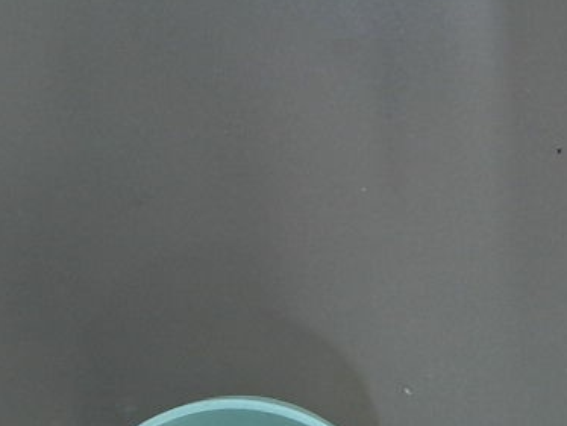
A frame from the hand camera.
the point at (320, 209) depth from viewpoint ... 308 mm
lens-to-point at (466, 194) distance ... 303 mm
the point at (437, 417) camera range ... 307 mm
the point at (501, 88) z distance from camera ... 301 mm
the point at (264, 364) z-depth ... 312 mm
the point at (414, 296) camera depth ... 306 mm
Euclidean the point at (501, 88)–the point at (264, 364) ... 159 mm
